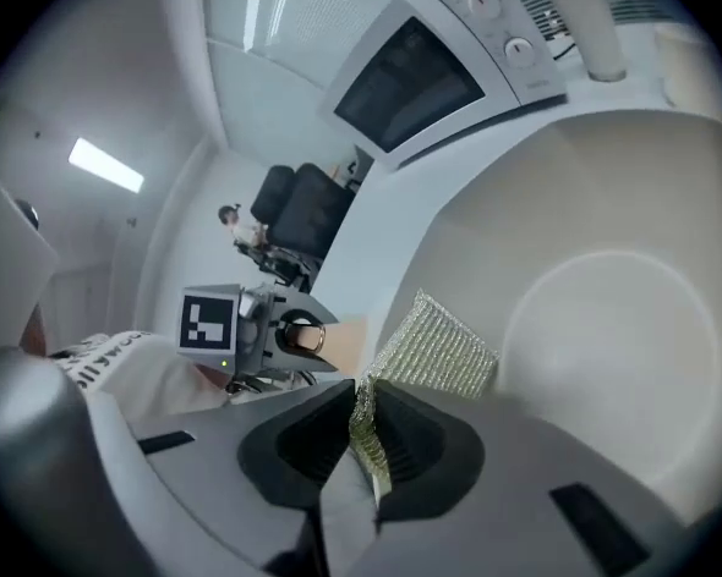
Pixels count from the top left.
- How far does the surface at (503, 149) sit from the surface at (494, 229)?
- Between the surface at (494, 229) and the surface at (503, 149), the distance is 0.20m.
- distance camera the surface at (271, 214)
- The surface at (271, 214) has a depth from the camera of 1.00m.
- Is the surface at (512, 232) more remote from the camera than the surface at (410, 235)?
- no
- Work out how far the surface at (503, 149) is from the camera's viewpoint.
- From the lens, the surface at (503, 149) is about 0.20m away.
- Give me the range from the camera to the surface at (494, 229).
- The surface at (494, 229) is at a depth of 0.13m.
